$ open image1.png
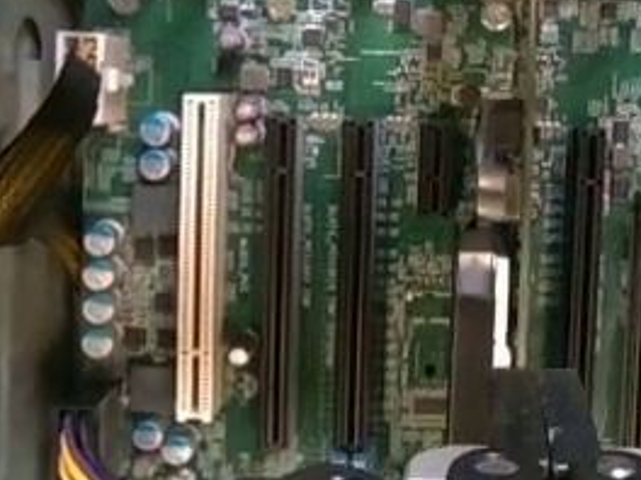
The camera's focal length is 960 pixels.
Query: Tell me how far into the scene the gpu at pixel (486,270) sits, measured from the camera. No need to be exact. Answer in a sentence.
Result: The camera sees the gpu at pixel (486,270) at a depth of 8 in.
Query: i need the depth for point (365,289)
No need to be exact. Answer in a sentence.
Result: In this image, the depth of point (365,289) is roughly 10 in.
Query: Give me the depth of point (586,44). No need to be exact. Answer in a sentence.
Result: From the lens, point (586,44) is about 10 in away.
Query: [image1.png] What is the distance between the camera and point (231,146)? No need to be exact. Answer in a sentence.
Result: The photo places point (231,146) at a depth of 10 in.
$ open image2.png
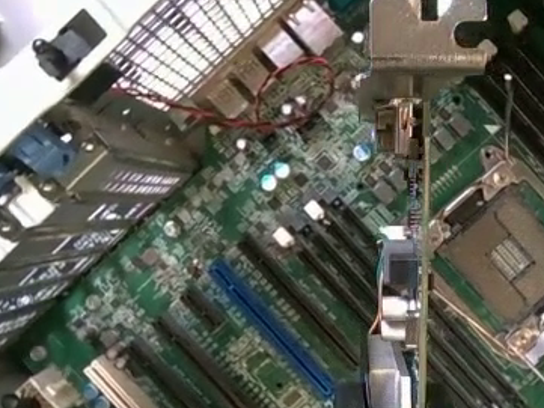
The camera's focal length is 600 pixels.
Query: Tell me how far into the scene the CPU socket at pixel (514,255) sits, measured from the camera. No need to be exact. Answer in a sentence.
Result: Relative to the camera, the CPU socket at pixel (514,255) sits at a depth of 11 in.
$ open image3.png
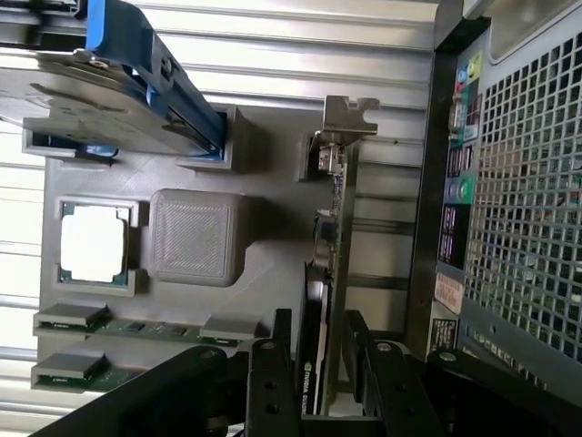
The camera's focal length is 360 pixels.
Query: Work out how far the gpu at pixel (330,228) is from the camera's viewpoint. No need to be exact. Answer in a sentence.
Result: The gpu at pixel (330,228) appears at a camera distance of 7 in.
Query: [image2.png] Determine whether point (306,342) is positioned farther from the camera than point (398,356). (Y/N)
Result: Y
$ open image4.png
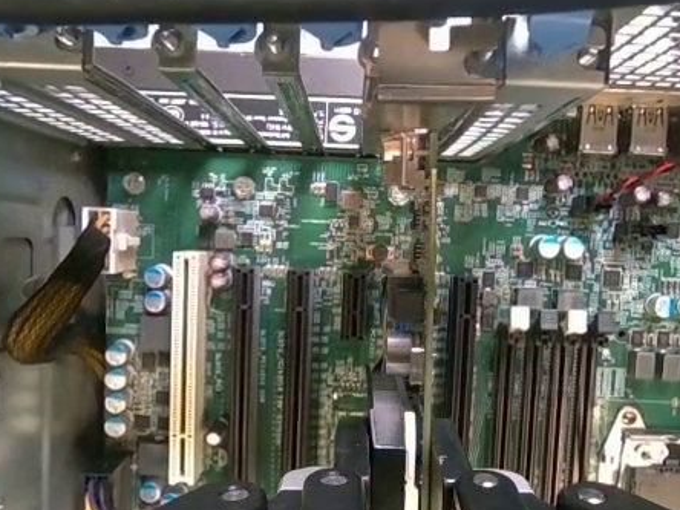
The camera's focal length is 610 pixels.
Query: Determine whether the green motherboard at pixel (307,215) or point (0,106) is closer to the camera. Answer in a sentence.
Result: In this photo, of the green motherboard at pixel (307,215) and point (0,106), the one closer to the camera is point (0,106).
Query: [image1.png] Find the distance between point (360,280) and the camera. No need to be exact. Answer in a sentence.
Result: From the lens, point (360,280) is about 10 in away.
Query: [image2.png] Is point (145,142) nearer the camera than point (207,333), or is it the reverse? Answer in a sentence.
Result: Depth-wise, of point (145,142) and point (207,333), the nearer is point (145,142).
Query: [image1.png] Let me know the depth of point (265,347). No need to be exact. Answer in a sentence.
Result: Measured from the camera, point (265,347) is 10 in away.
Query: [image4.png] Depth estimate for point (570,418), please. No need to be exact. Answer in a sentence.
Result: Measured from the camera, point (570,418) is 9 in away.
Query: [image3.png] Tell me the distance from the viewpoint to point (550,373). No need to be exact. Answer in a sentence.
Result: Point (550,373) appears at a camera distance of 5 in.
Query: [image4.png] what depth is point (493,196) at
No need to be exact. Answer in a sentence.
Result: The distance from the camera to point (493,196) is 9 in.
